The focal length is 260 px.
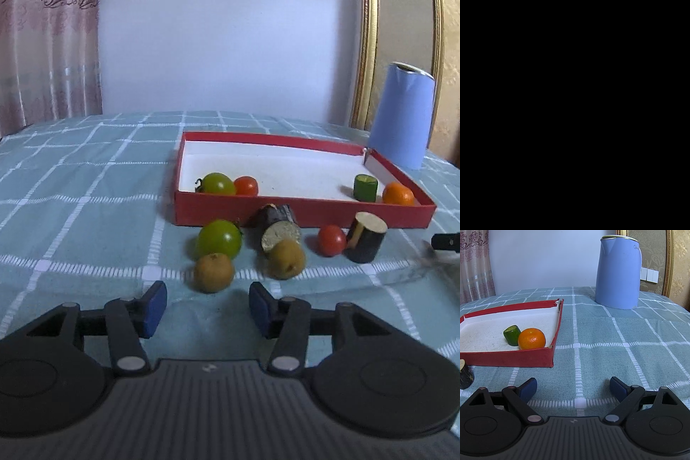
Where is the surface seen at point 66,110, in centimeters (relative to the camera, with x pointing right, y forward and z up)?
(-77.3, 99.2, 57.4)

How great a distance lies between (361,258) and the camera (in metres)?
0.21

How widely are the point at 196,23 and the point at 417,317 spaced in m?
1.24

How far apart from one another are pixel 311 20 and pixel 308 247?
3.604ft

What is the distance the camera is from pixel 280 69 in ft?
3.17

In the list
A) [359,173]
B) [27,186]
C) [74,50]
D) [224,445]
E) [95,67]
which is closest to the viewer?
[224,445]

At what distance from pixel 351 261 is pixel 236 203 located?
114mm

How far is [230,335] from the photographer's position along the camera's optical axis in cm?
14.4

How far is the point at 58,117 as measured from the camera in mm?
953

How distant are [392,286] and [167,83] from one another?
1.21 m

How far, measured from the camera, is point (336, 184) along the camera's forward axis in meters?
0.34

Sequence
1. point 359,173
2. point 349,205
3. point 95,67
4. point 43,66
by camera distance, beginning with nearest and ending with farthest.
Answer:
point 349,205 < point 359,173 < point 43,66 < point 95,67

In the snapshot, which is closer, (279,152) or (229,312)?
(229,312)

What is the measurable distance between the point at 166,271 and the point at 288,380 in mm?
142

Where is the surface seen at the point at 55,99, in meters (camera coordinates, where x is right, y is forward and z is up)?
(-0.784, 0.897, 0.598)

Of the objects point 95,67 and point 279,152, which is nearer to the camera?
point 279,152

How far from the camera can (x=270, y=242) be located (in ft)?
0.67

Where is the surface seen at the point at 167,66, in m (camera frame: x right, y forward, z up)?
(-0.276, 1.018, 0.749)

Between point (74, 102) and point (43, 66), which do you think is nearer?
point (43, 66)

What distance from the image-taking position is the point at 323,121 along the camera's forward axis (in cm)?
106.4

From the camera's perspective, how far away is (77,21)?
0.80m

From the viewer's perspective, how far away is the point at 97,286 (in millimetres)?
163

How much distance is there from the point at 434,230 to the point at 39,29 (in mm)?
1326
